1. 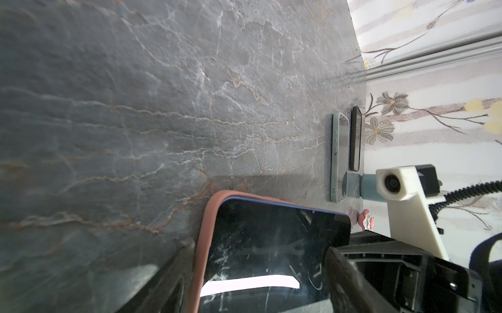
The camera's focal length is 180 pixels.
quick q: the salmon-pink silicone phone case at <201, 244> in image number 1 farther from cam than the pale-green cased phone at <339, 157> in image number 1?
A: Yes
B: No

B

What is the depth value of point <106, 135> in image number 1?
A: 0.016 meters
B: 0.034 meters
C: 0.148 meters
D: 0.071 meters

D

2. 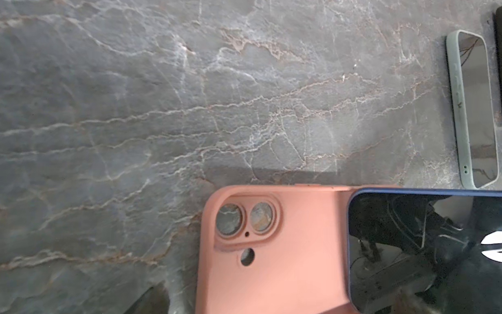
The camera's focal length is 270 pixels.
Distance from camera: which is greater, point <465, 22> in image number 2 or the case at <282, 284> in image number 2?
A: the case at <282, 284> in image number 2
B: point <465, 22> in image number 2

B

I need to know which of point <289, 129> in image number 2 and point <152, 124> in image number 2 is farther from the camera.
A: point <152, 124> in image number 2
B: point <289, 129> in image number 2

B

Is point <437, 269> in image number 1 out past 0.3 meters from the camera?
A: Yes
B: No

B

